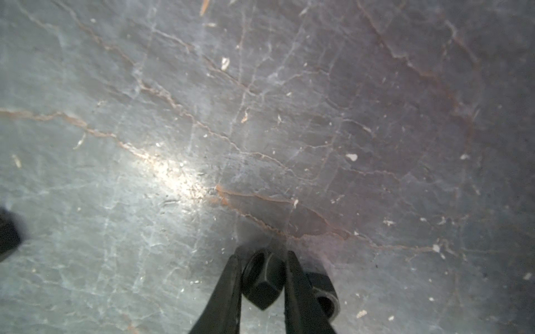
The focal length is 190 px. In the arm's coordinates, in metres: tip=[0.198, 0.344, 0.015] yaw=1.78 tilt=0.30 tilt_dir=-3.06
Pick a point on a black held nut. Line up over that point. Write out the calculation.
Black held nut: pixel (262, 281)
Going straight down, the gripper lands at: (261, 267)
Error right in the image: about 0.000 m
Error up in the image: about 0.003 m
Image right, in the arm's axes = (cos(yaw), sin(yaw)) = (cos(1.78), sin(1.78)) = (-0.208, 0.978)
Image up, in the arm's axes = (-sin(yaw), cos(yaw)) = (-0.978, -0.208)
Move = error right * image right + error up * image up = 0.000 * (-0.208, 0.978) + 0.003 * (-0.978, -0.208) = (-0.003, -0.001) m
New position = tip + move = (0.198, 0.344) + (-0.003, -0.001) = (0.195, 0.343) m
Length of the move = sqrt((-0.003)^2 + (-0.001)^2) = 0.003 m
Lined up already (within 0.02 m)? 0.003 < 0.02, so yes
